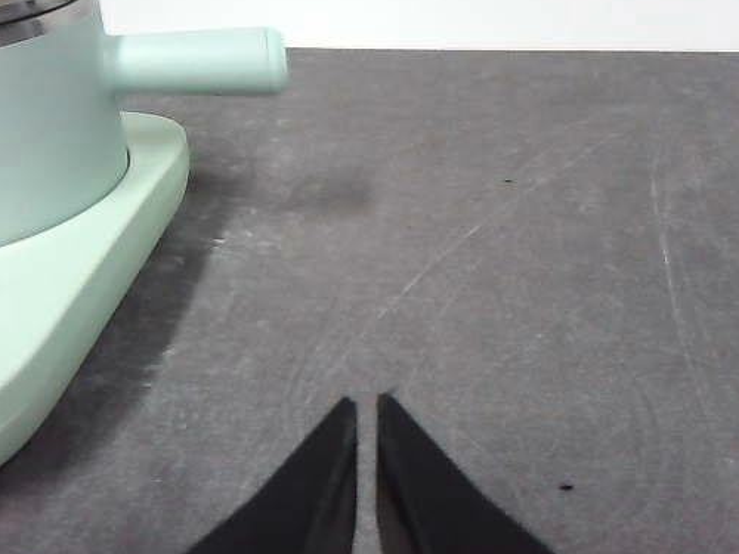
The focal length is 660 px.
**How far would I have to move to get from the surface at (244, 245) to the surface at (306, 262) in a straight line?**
4.0 cm.

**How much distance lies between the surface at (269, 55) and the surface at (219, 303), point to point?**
12.5 cm.

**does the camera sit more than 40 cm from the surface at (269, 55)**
No.

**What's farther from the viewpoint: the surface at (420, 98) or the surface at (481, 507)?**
The surface at (420, 98).

